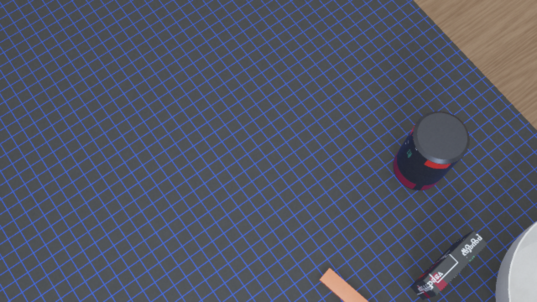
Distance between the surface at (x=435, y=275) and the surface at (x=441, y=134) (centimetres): 16.4 cm
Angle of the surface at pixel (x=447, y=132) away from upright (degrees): 90°
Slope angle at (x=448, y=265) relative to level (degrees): 0°
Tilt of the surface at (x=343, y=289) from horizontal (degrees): 0°
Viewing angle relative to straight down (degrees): 19°
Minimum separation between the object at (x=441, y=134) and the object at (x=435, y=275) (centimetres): 7.5 cm
